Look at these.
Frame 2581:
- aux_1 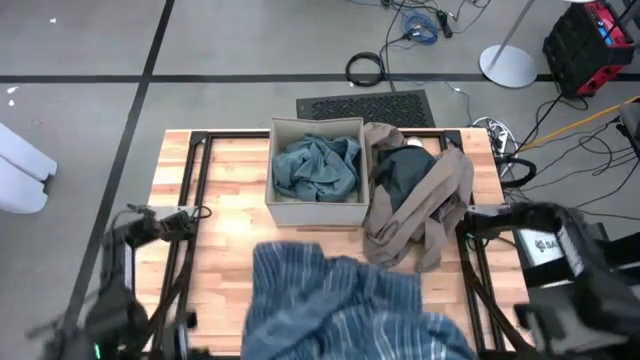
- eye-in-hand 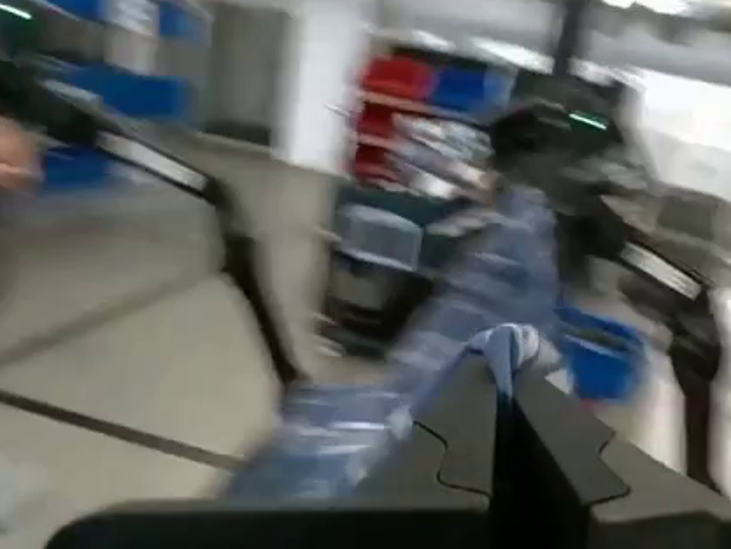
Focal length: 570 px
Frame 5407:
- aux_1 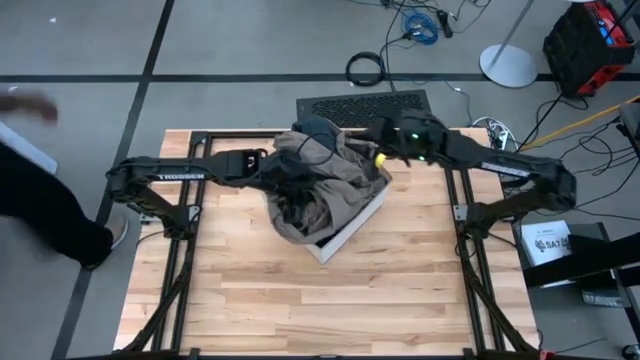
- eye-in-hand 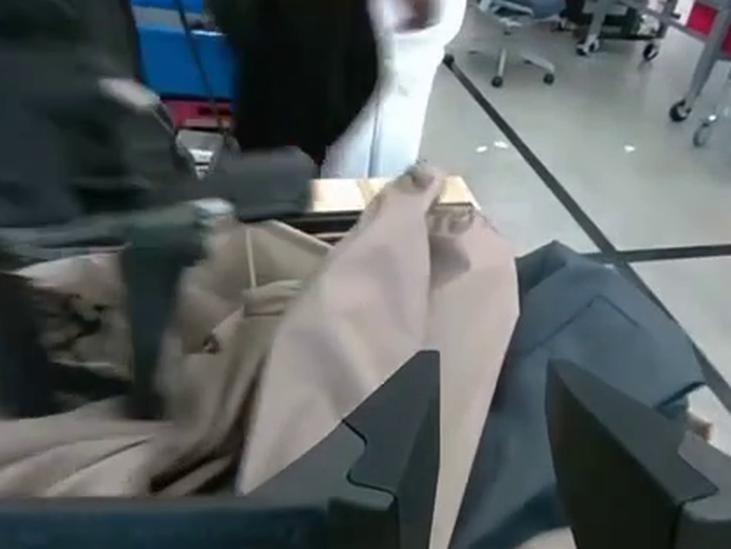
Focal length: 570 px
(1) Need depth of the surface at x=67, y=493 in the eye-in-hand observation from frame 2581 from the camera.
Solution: 186 cm
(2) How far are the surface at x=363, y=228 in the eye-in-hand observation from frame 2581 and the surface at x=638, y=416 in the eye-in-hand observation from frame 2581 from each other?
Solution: 150 cm
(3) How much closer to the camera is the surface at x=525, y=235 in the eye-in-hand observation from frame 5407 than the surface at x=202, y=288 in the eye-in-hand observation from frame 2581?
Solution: 154 cm
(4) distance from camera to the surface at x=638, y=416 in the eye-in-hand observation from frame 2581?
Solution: 212 cm
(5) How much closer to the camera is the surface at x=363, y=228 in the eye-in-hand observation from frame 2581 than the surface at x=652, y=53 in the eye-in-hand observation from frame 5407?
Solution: 118 cm
